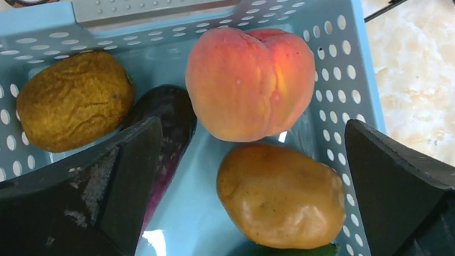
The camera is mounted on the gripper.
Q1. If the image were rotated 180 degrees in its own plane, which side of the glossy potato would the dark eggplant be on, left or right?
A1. right

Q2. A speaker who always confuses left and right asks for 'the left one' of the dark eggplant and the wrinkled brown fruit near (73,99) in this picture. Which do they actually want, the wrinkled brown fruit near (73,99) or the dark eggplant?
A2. the dark eggplant

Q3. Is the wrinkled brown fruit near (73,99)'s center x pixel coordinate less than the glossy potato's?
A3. yes

